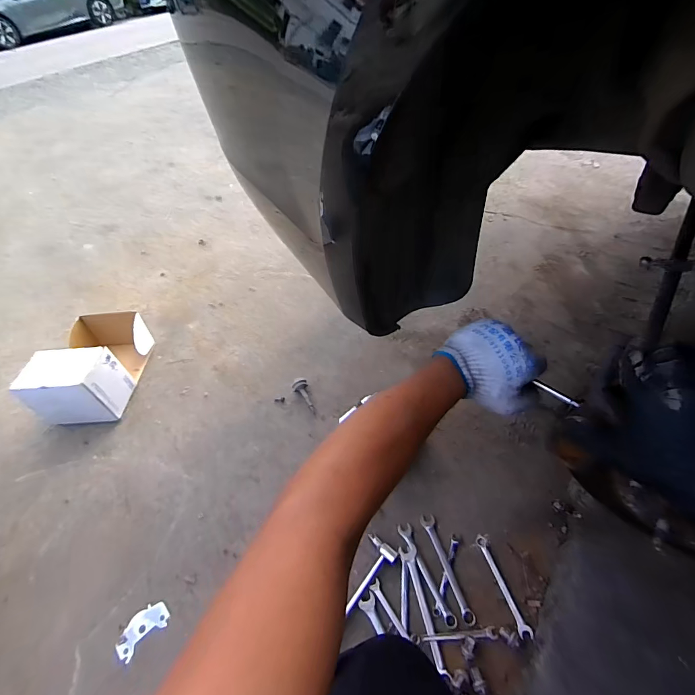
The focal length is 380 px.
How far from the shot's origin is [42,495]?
986mm

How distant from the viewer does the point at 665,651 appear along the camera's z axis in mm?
611

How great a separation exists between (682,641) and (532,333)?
801 mm

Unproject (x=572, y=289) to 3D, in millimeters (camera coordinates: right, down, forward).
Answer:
(812, -210, 1356)

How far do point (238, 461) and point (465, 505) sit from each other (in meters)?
0.561

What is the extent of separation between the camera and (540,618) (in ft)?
2.285

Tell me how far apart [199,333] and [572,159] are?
6.852ft

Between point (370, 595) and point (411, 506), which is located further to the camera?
point (411, 506)

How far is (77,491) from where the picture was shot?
3.330 feet

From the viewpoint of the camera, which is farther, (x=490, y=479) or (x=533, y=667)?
(x=490, y=479)

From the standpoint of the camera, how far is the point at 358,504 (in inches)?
11.78

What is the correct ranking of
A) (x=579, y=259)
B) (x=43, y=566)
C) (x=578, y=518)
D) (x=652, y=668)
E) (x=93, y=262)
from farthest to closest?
(x=93, y=262) > (x=579, y=259) > (x=43, y=566) > (x=578, y=518) > (x=652, y=668)

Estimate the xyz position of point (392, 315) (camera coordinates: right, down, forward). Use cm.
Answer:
(6.9, -4.8, 56.8)

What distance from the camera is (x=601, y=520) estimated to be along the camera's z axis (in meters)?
0.766

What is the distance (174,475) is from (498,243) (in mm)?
1549

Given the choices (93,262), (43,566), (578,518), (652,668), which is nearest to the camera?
(652,668)

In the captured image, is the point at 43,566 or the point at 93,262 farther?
the point at 93,262

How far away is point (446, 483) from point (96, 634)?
81.2 cm

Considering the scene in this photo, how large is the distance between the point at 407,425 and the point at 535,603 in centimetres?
63.1

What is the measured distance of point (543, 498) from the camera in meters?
0.861

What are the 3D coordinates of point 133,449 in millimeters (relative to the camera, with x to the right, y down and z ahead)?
(-579, 276, 1016)

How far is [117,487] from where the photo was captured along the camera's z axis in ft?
3.171

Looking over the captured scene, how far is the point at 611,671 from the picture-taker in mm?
600
